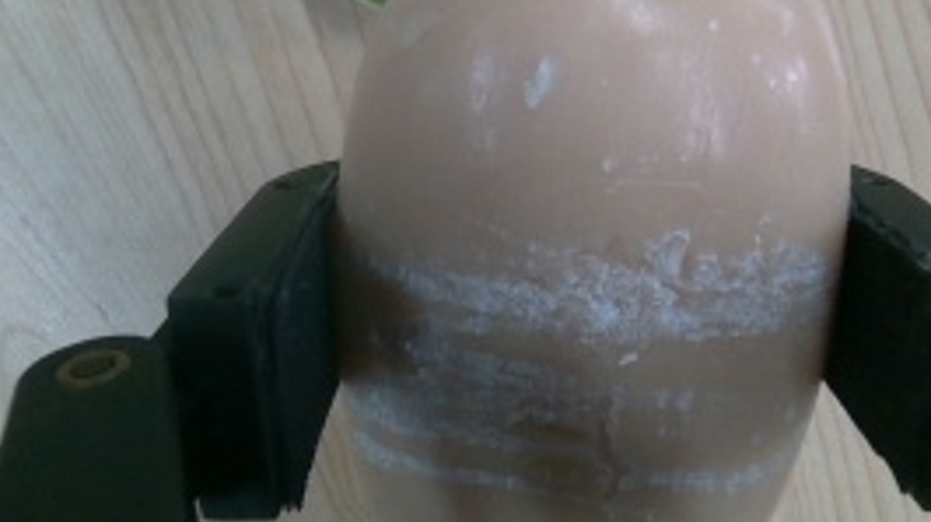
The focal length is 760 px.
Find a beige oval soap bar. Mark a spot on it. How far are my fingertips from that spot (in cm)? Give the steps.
Where the fingertips would meet: at (590, 236), depth ≈ 11.2 cm
Beige oval soap bar: at (589, 201), depth ≈ 6.5 cm
Forward = object depth − fingertip depth = 6.5 − 11.2 = -4.7 cm
Right of the fingertips ≈ -0.4 cm
Down from the fingertips ≈ -0.6 cm
Total distance = √(forward² + right² + down²) = √((-4.7)² + (-0.4)² + (-0.6)²) = 4.8 cm
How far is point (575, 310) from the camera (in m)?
0.067
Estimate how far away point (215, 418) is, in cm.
6.5
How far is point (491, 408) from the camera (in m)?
0.070
